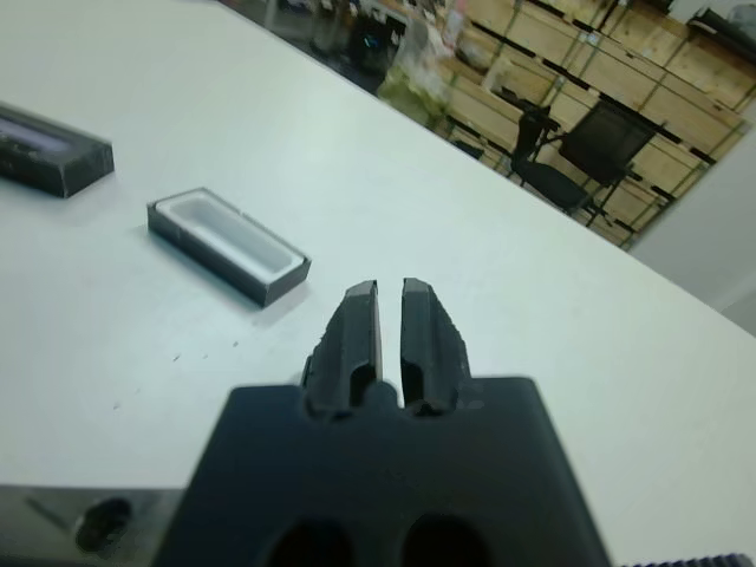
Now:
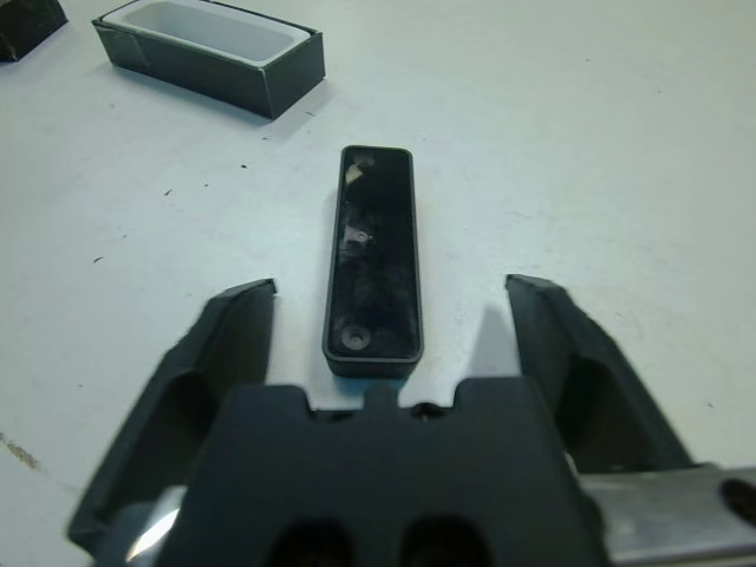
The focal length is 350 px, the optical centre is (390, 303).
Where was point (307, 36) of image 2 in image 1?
[302, 261]
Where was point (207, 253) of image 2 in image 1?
[197, 414]
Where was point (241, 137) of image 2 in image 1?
[238, 319]
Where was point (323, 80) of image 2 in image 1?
[303, 282]
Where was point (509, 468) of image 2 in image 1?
on the gripper
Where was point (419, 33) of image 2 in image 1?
[375, 254]
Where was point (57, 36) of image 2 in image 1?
[103, 183]
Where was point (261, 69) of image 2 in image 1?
[267, 284]
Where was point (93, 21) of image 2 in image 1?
[147, 205]
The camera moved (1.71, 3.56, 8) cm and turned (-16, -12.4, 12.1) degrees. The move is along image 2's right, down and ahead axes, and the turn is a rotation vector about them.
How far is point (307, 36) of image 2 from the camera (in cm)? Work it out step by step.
Match in image 1: (302, 261)
Lens distortion: small
Corrected for the turn = (302, 261) rotated by (16, 12.4, -12.1) degrees = (359, 172)
Disparity in y = 172 − 36 = 136 px
Pixels from centre = 172 − 303 = -131 px
Depth = (focal length × move down − pixels from centre × move ahead) / disparity = (350 × 3.56 − (-131) × 8) / 136 = (1246 − (-1048)) / 136 = 2294 / 136 = 16.9 cm
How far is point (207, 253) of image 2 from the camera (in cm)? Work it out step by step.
Match in image 1: (197, 414)
Lens distortion: small
Corrected for the turn = (197, 414) rotated by (16, 12.4, -12.1) degrees = (308, 334)
Disparity in x = 308 − 207 = 101 px
Pixels from centre = 308 − 390 = -82 px
Depth = (focal length × move right − pixels from centre × move ahead) / disparity = (350 × 1.71 − (-82) × 8) / 101 = (598.5 − (-656)) / 101 = 1254.5 / 101 = 12.4 cm
